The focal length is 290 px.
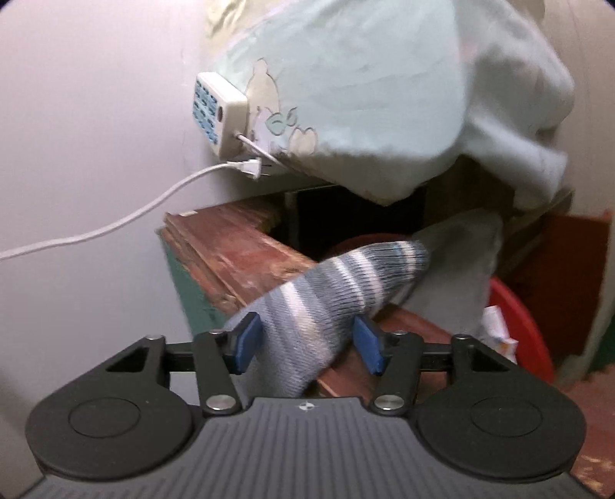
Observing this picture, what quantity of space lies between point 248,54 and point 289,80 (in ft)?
0.325

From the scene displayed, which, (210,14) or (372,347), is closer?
(372,347)

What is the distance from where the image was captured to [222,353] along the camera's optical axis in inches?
3.61

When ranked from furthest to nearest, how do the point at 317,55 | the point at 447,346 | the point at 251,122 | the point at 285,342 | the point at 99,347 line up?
1. the point at 99,347
2. the point at 251,122
3. the point at 317,55
4. the point at 285,342
5. the point at 447,346

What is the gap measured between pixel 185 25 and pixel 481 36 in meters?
0.517

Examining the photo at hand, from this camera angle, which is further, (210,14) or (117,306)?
(117,306)

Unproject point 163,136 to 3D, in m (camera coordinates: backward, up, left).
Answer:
(-0.438, 0.205, 0.263)

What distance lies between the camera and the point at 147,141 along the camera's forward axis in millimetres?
423

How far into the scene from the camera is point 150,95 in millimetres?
394

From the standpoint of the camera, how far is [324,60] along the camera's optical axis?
18.9 cm

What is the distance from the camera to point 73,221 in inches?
15.01

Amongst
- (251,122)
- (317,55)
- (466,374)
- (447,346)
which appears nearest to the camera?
(466,374)

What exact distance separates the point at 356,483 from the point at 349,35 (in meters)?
0.232

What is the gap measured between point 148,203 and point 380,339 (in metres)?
0.501

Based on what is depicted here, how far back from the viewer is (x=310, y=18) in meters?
0.183

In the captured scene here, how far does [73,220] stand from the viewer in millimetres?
380

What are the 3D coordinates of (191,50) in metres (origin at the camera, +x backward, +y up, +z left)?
(-0.399, 0.370, 0.218)

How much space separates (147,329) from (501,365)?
62.4 cm

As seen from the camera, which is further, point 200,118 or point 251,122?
point 200,118

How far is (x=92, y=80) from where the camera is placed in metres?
0.318

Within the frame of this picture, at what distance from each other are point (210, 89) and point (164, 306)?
432 millimetres

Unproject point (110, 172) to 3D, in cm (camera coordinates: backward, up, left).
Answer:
(-40.0, 13.7, 34.8)

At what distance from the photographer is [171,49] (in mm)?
379
